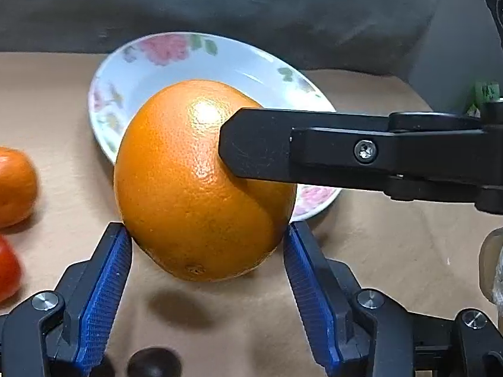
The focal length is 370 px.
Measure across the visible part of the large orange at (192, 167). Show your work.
Real size ~ 6.4 cm
Edge pixels: (159, 92), (240, 274)
Apparent size = sqrt((240 - 159)**2 + (274 - 92)**2) = 199 px
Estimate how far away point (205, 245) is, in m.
0.101
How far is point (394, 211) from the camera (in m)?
0.261
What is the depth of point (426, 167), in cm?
6.6
